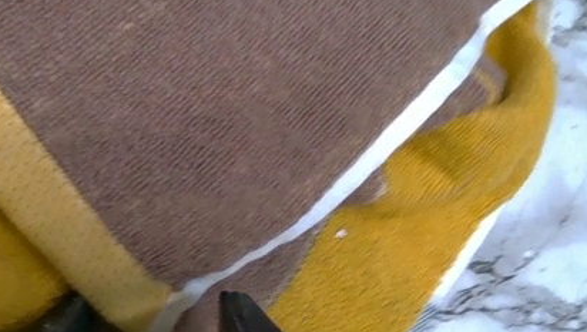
So how far away from us is the spot at pixel <426, 120> in this picture? Report lengths in centimeters. Roughly is fine. Format: JSON
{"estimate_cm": 18}
Measure the spot at pixel <500, 322> to the spot at pixel <426, 120>, straight line. Report lengths in centimeters. Roughly is fine. Format: JSON
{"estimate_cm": 9}
how far away is the spot at pixel <173, 137> from the spot at pixel <26, 156>
Report lengths in centimeters. Roughly is fine. Format: JSON
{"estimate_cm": 3}
From the camera's viewpoint, is the spot at pixel <26, 156> closer in than the spot at pixel <194, 76>? Format: JSON
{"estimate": true}
please estimate depth for the spot at pixel <52, 3>
Report lengths in centimeters. Roughly is fine. Format: JSON
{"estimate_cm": 12}
Compute the depth of the spot at pixel <87, 34> in camera coordinates. Report lengths in centimeters. Roughly is fine. Format: JSON
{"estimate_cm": 13}
Could you tell me how far apart the spot at pixel <87, 34> and the spot at pixel <52, 3> really are? Report lengths in centimeters. Roughly is fine. Format: JSON
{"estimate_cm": 1}
